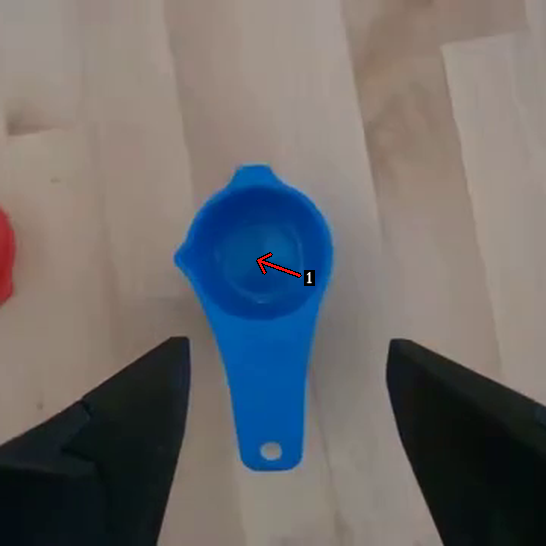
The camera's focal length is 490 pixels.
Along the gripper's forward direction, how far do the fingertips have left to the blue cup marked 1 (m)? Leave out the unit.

0.106

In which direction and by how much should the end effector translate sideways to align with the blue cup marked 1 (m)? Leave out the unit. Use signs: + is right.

-0.003

